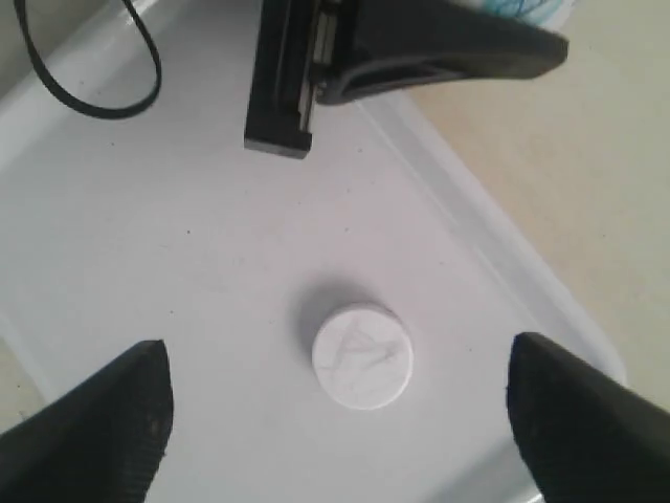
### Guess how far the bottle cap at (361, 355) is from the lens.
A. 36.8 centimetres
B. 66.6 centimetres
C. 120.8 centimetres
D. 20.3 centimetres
D

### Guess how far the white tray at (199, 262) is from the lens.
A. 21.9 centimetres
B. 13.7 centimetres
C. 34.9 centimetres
A

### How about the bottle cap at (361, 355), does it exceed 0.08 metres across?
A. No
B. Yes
A

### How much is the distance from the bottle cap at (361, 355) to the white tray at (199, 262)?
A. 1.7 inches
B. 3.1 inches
B

